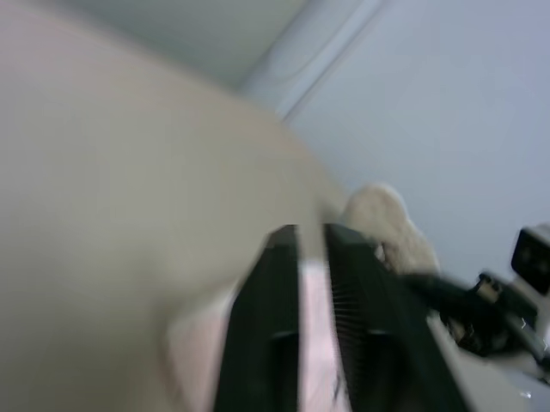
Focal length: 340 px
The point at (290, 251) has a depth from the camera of 80 millimetres.
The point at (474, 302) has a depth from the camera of 245 millimetres.
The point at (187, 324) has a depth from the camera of 203 millimetres.
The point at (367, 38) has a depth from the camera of 929 millimetres.
